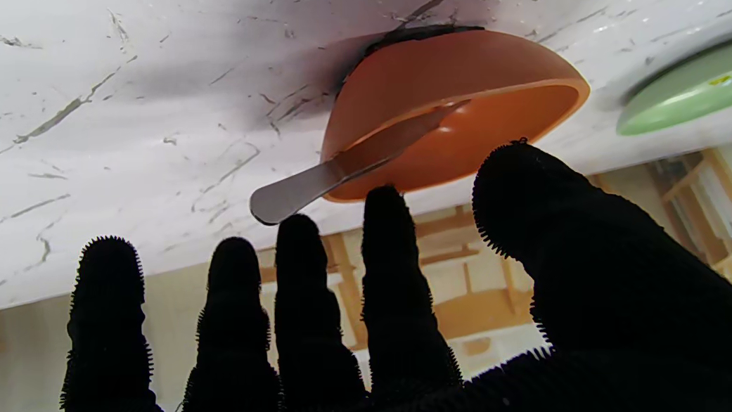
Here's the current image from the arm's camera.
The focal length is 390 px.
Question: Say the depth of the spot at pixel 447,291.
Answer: 56.1 cm.

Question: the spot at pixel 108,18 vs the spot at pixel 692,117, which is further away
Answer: The spot at pixel 692,117.

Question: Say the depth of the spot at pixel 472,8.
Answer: 13.4 cm.

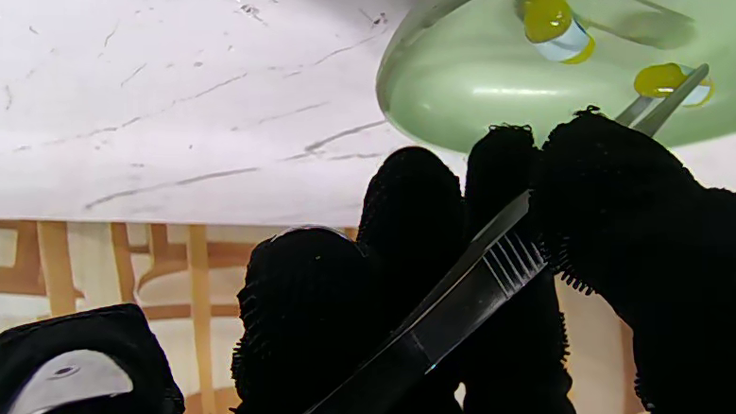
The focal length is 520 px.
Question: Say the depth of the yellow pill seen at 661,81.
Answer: 11.7 cm.

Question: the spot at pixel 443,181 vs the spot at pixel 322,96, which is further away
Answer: The spot at pixel 322,96.

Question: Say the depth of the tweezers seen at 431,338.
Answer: 9.3 cm.

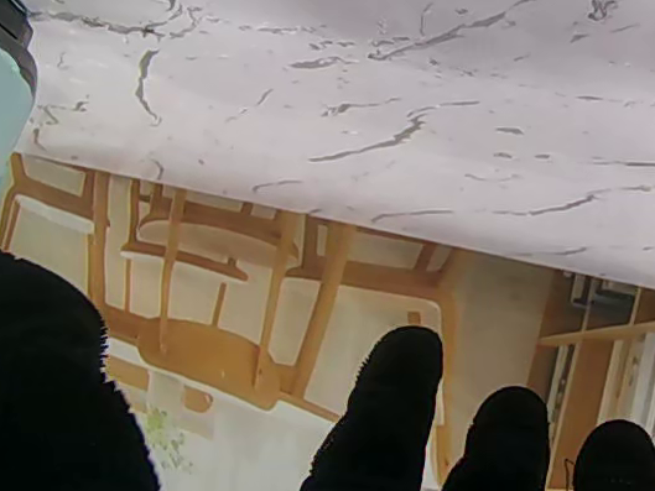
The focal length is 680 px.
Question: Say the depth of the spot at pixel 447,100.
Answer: 20.6 cm.

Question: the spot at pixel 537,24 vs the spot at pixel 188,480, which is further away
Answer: The spot at pixel 188,480.

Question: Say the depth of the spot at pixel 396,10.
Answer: 15.8 cm.

